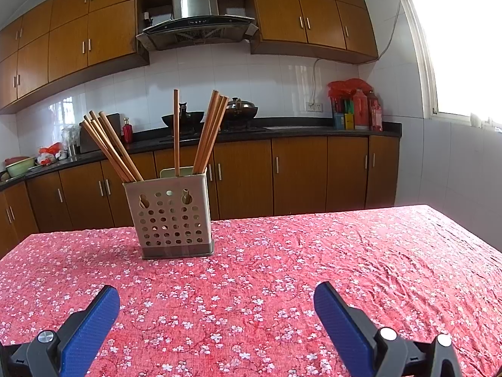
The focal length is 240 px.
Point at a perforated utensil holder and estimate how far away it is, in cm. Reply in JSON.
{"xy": [170, 209], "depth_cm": 36.3}
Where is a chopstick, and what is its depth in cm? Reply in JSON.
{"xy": [126, 156], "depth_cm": 31.7}
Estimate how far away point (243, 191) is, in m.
1.53
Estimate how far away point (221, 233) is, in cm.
47.2
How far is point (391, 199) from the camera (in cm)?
159.9
